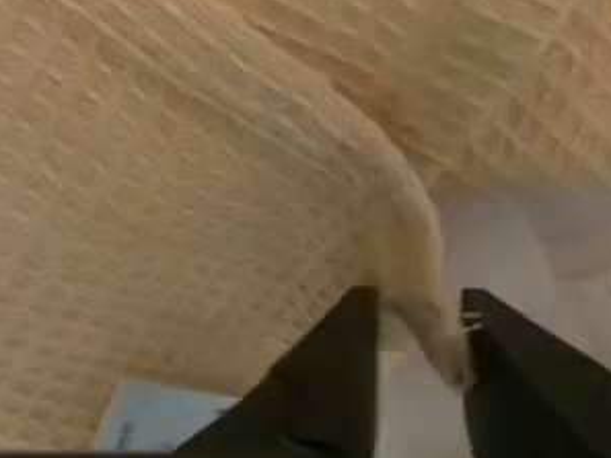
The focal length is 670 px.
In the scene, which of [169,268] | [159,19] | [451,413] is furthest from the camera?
[451,413]

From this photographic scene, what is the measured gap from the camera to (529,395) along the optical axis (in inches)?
2.80

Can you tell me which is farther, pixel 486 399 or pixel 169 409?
pixel 169 409

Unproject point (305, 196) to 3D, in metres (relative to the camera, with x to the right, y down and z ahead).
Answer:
(0.000, -0.005, 0.106)

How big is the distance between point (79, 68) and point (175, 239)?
0.103 feet

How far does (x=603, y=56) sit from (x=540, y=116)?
1.3cm

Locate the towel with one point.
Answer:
(424, 337)

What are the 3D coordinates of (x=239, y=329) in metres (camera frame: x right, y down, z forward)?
(-0.012, 0.018, 0.124)

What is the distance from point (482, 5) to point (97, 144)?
59mm

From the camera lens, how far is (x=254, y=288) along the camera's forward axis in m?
0.119

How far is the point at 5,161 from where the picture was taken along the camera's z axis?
0.331 ft

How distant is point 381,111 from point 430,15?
0.055 feet

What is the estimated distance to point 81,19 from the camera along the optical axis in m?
0.089

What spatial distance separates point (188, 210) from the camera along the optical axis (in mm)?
108

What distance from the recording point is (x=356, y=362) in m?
0.077

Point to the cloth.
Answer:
(408, 270)

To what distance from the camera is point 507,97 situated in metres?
0.098

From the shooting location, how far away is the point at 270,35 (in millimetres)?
91

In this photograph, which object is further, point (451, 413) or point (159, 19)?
point (451, 413)
